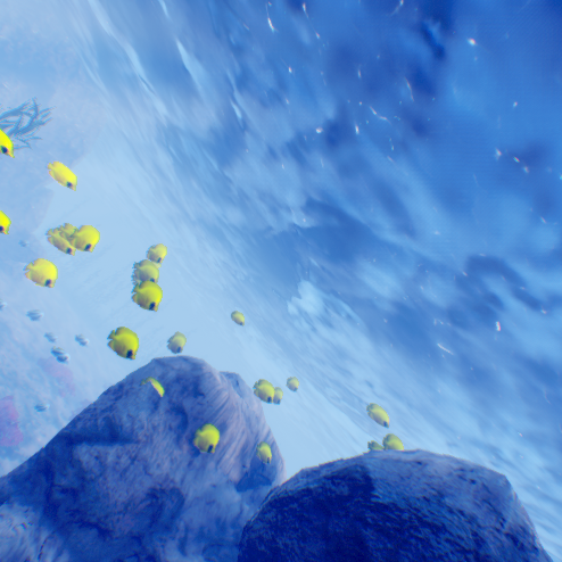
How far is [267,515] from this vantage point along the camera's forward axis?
605 cm

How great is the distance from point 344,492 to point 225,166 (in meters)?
14.6

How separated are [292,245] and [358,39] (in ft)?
32.9

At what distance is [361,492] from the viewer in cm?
537

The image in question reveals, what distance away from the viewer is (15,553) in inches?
223

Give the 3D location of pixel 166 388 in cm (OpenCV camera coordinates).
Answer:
(-239, 222, 770)

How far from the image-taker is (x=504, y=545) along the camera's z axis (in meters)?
4.77

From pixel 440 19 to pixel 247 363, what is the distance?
6264 cm

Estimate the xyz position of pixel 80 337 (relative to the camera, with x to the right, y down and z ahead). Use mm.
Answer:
(-8006, 2209, 14553)

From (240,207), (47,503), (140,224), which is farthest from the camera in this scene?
(140,224)

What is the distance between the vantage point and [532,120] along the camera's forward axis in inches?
234

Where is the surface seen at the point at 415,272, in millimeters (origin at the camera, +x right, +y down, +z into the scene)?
(4073, -286, 11052)

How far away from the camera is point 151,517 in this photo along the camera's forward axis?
22.9 ft

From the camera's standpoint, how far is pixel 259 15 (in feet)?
29.4

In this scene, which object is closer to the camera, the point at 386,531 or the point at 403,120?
the point at 386,531

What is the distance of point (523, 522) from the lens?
197 inches

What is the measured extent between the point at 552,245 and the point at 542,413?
6283mm

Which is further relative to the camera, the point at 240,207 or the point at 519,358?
the point at 240,207

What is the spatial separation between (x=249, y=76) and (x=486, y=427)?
48.8 feet

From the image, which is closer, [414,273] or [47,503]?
[47,503]

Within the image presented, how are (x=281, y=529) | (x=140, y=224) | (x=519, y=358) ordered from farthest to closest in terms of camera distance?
(x=140, y=224), (x=519, y=358), (x=281, y=529)

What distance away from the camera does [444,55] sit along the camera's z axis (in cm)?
630

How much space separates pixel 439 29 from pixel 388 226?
5320 mm
